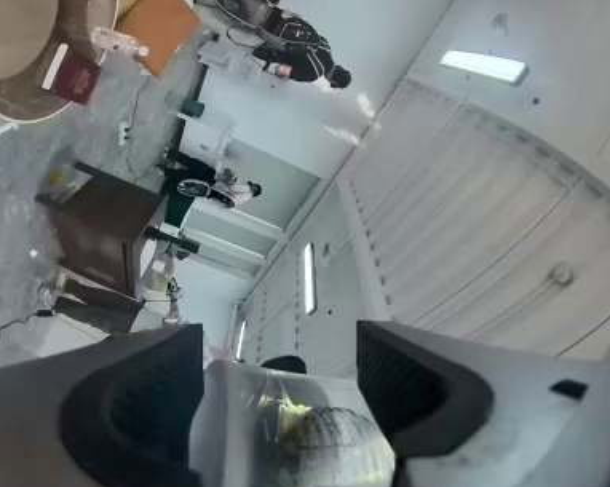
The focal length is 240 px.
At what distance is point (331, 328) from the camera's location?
3.052 meters

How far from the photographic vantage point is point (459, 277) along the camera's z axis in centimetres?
176.1

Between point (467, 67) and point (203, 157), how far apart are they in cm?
352.9

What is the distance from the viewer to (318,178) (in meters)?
4.311

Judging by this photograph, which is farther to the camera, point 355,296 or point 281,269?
point 281,269

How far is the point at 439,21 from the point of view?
2.378m

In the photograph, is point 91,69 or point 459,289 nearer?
point 91,69

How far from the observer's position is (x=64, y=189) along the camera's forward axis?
1.084 m

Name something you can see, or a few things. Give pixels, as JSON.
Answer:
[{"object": "container", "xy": [288, 457]}]

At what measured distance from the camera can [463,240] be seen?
1.817m

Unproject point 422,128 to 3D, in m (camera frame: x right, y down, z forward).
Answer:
(1.489, -1.379, 2.636)

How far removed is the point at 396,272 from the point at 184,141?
3354 mm

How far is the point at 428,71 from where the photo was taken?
104.23 inches

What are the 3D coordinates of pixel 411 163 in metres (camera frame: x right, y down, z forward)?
(1.289, -0.923, 2.674)

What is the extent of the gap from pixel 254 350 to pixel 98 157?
4.811 metres

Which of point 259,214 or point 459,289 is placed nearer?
point 459,289

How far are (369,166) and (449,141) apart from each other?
1436mm

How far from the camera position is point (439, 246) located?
203.1cm
